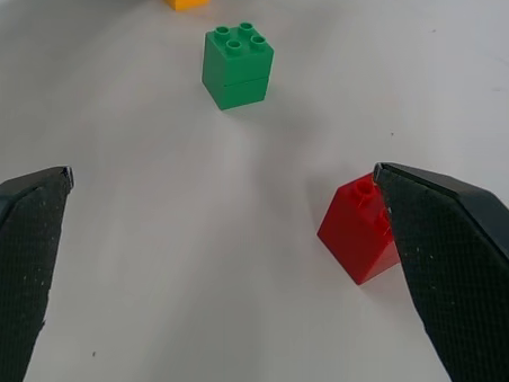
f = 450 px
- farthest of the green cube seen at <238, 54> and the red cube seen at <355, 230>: the green cube
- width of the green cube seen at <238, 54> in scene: 1.7in
